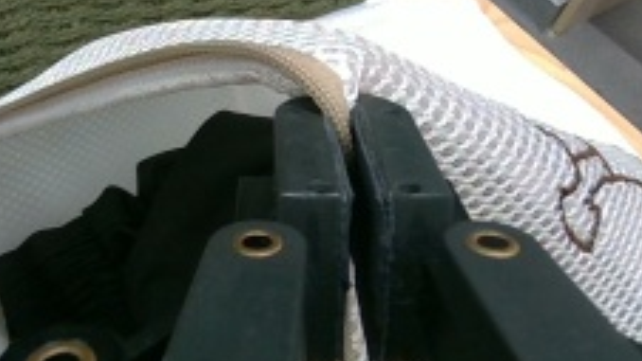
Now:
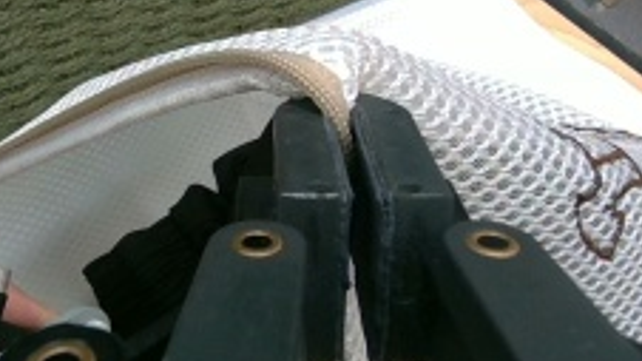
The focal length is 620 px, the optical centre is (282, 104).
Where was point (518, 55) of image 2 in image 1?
[493, 70]
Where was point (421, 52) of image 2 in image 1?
[404, 61]
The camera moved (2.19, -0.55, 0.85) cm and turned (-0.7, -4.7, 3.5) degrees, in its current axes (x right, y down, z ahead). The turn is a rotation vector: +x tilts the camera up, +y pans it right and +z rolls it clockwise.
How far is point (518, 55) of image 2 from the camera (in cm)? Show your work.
Match in image 1: (493, 70)
Lens distortion: small
Corrected for the turn = (493, 70) rotated by (0.7, 4.7, -3.5) degrees = (549, 46)
Parallax in x = 549 - 518 = 31 px
Pixels from centre = 549 - 282 = 267 px
Depth = (focal length · move right - pixels from centre · move ahead) / parallax = (620 · 2.19 - 267 · 0.85) / 31 = (1357.8 - 226.95) / 31 = 1130.85 / 31 = 36.5 cm
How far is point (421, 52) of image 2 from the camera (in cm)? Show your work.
Match in image 1: (404, 61)
Lens distortion: small
Corrected for the turn = (404, 61) rotated by (0.7, 4.7, -3.5) degrees = (455, 43)
Parallax in x = 455 - 421 = 34 px
Pixels from centre = 455 - 282 = 173 px
Depth = (focal length · move right - pixels from centre · move ahead) / parallax = (620 · 2.19 - 173 · 0.85) / 34 = (1357.8 - 147.05) / 34 = 1210.75 / 34 = 35.6 cm
